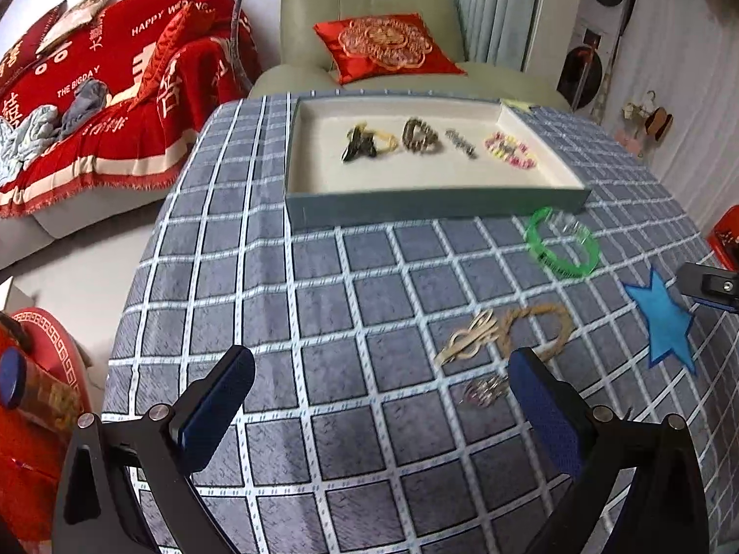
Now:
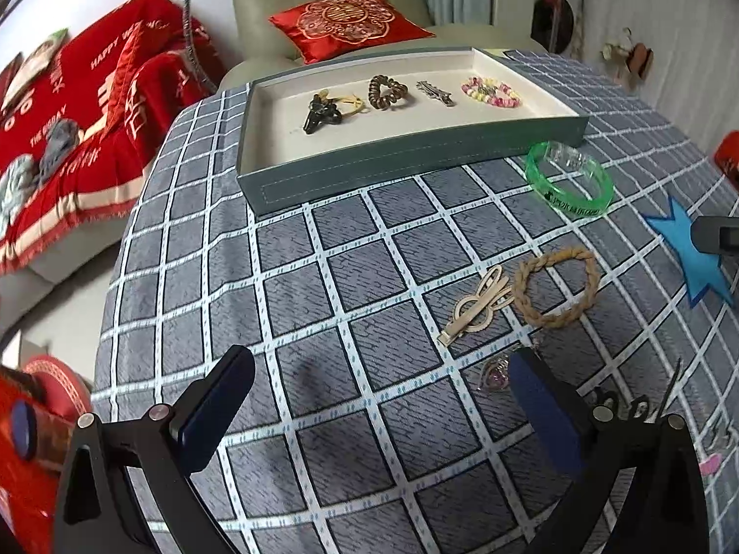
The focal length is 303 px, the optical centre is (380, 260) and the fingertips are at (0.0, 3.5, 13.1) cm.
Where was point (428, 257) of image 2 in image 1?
[434, 293]
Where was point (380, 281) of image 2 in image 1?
[394, 306]
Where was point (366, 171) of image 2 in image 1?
[393, 209]
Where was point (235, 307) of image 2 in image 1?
[268, 307]
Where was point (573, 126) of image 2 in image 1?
[576, 197]
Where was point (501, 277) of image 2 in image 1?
[490, 318]
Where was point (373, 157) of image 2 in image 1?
[400, 199]
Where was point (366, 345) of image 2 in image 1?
[377, 355]
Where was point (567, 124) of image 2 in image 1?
[570, 195]
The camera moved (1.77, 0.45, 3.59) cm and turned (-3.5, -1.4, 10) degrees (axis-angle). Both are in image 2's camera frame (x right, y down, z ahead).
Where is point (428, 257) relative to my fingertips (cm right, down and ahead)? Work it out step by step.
Same point in image 1: (434, 293)
Lens distortion: too large to triangulate
Depth ≈ 16.4 cm
Right of the camera = (x - centre x) * depth / focal length = (428 - 380) * 16.4 / 303 = 2.6 cm
Down from the camera = (y - centre y) * depth / focal length = (257 - 260) * 16.4 / 303 = -0.2 cm
From the fingertips = (right, down, depth) - fingertips = (2.6, -0.2, 16.4) - (0.0, 3.5, 13.1) = (2.6, -3.7, 3.3) cm
Would closing now pinch that exact spot? no
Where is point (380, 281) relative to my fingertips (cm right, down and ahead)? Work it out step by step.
Same point in image 1: (394, 306)
Lens distortion: small
With the camera's turn undone = (394, 306) rotated by (3.5, 1.4, -10) degrees = (407, 284)
Shift in x = 407 - 380 = 27 px
Pixels from centre = 407 - 380 = 27 px
Depth = (focal length * move right - pixels from centre * move ahead) / shift = (303 * 1.77 - 27 * 3.59) / 27 = (536.31 - 96.93) / 27 = 439.38 / 27 = 16.3 cm
Right of the camera = (x - centre x) * depth / focal length = (380 - 380) * 16.3 / 303 = 0.0 cm
Down from the camera = (y - centre y) * depth / focal length = (281 - 260) * 16.3 / 303 = 1.1 cm
From the fingertips = (right, down, depth) - fingertips = (0.0, 1.1, 16.3) - (0.0, 3.5, 13.1) = (0.0, -2.4, 3.2) cm
Would closing now pinch that exact spot? no
